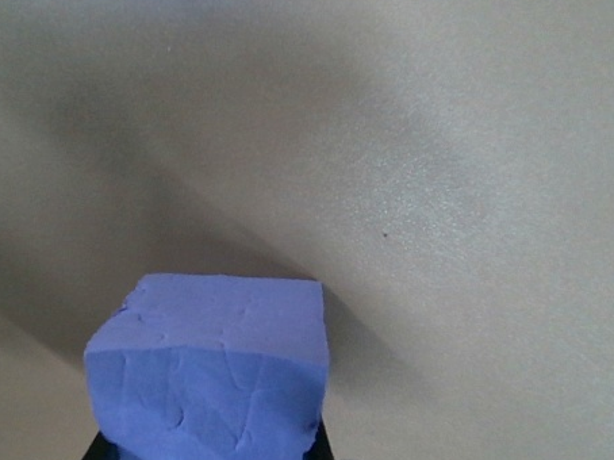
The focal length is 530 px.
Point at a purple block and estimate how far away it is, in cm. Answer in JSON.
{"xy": [208, 364], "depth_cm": 12.1}
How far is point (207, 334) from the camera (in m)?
0.128
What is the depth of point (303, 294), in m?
0.161
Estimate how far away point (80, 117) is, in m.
0.166
